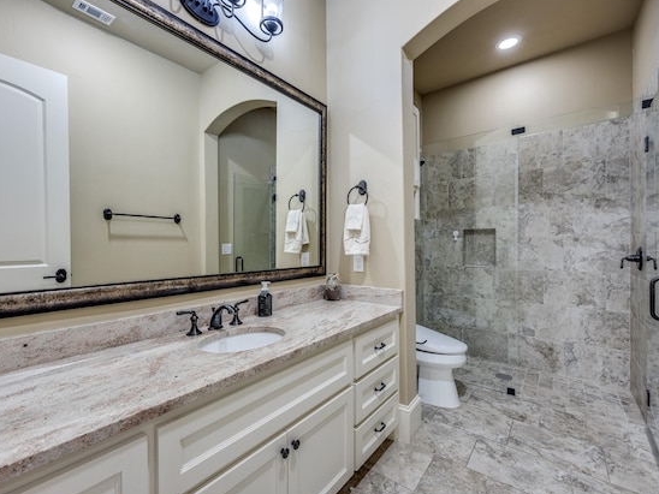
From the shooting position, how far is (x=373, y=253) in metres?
1.88

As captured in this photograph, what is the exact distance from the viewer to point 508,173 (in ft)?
9.13

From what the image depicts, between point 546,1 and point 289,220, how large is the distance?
2231mm

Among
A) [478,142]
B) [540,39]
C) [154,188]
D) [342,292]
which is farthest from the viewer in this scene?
[478,142]

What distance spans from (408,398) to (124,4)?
2.25 meters

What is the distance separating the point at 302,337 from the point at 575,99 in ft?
9.72

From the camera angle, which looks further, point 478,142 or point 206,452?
point 478,142

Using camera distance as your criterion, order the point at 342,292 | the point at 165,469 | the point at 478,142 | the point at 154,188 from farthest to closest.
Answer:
the point at 478,142
the point at 342,292
the point at 154,188
the point at 165,469

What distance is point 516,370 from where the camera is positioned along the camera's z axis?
270 cm

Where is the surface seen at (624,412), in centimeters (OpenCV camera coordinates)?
(195, 110, 206)

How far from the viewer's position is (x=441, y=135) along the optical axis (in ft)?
10.4

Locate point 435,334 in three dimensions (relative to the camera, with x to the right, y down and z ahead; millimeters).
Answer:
(825, 685, 2392)

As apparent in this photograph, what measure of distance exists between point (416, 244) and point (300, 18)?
2.22 meters

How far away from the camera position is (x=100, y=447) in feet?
1.99

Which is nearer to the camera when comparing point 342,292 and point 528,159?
point 342,292

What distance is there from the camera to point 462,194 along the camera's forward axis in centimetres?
299

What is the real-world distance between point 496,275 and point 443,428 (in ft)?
5.03

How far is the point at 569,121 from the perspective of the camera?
253cm

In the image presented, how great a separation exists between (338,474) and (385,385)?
1.54 feet

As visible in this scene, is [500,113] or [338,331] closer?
[338,331]

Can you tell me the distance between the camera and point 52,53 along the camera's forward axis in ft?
3.08

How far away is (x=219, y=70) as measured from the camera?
141 cm

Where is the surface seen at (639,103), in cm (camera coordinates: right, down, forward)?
(210, -97, 213)
